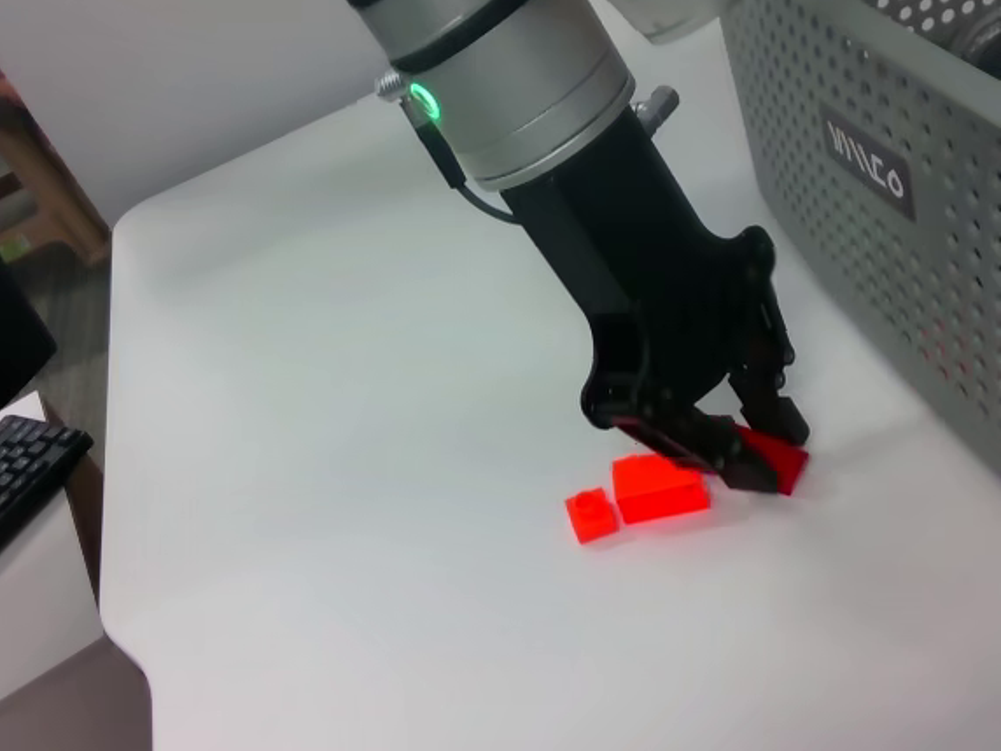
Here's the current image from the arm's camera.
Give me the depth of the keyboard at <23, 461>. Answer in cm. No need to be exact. 92 cm.
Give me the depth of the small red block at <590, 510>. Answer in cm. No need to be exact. 40 cm.
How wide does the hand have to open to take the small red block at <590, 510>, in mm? 16 mm.
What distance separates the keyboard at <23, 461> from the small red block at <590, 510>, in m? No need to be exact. 0.67 m.
